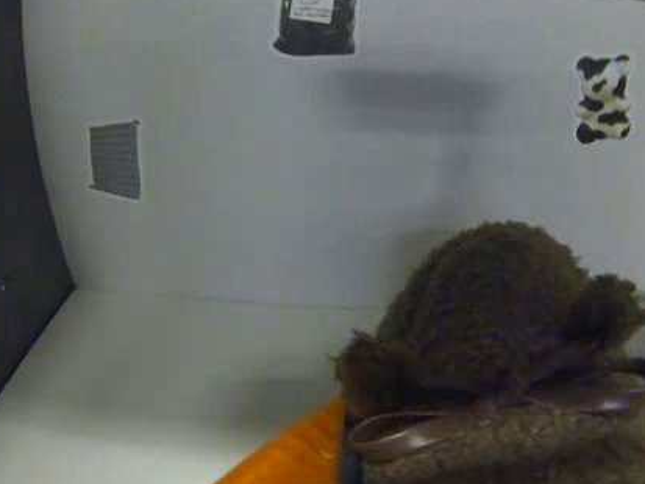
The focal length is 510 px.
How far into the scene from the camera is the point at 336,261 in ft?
0.865

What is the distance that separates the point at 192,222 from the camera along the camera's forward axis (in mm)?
253

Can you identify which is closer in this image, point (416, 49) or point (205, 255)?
point (416, 49)

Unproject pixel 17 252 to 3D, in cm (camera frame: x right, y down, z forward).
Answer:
(-15.9, 1.1, 22.6)

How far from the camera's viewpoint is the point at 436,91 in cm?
20.9

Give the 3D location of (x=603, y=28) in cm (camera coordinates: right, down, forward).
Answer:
(13.0, -11.1, 18.5)

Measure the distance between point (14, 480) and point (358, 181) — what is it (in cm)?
22.6

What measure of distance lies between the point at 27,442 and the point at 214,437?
3.51 inches

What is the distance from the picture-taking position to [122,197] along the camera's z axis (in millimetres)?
246

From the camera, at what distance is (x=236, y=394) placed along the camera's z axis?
0.219 m

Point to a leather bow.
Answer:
(616, 394)

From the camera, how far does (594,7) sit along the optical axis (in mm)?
180

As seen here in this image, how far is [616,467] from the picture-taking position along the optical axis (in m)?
0.086

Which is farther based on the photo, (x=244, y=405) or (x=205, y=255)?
(x=205, y=255)

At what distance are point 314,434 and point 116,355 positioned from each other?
15.3 cm

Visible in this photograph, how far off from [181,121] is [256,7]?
0.227 ft

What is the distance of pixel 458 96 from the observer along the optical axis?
0.209 meters

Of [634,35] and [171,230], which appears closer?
[634,35]
